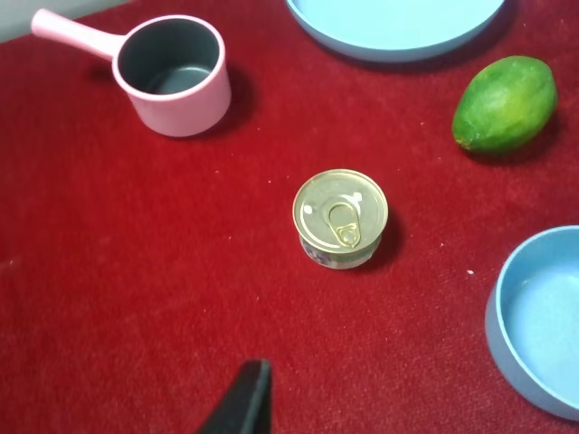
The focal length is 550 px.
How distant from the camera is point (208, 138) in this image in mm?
448

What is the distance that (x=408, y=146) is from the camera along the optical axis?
43.4 cm

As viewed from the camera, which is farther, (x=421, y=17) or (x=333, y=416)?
(x=421, y=17)

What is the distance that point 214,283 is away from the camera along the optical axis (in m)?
0.392

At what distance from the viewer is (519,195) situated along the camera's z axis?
16.09 inches

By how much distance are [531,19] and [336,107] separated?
0.634ft

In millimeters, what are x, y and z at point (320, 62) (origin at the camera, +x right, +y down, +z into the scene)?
(27, -132, 476)

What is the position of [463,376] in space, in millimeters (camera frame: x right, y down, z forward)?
(111, 102, 353)

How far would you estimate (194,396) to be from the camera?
1.175 ft

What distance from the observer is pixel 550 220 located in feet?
1.309

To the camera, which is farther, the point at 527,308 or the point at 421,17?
the point at 421,17

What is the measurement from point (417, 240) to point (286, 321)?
4.38 inches

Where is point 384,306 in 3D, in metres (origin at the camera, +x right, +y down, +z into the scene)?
(0.065, 0.061, 0.377)

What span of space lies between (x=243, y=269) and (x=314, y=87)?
0.172 meters

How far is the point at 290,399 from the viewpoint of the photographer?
0.353 m

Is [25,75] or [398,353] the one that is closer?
[398,353]

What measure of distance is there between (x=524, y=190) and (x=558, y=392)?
14.6 cm

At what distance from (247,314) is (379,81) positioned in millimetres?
225

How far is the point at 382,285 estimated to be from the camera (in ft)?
1.258

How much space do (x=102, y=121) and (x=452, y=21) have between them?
1.026ft

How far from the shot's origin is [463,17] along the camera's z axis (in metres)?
0.486
